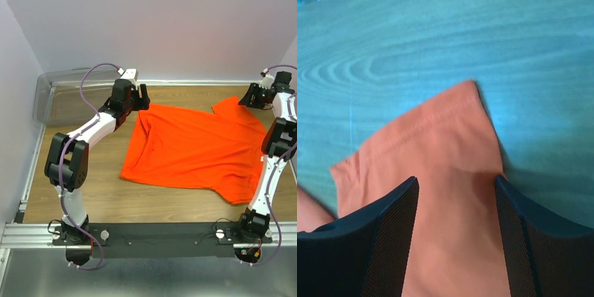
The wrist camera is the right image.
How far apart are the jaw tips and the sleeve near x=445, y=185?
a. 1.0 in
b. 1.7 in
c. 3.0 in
a
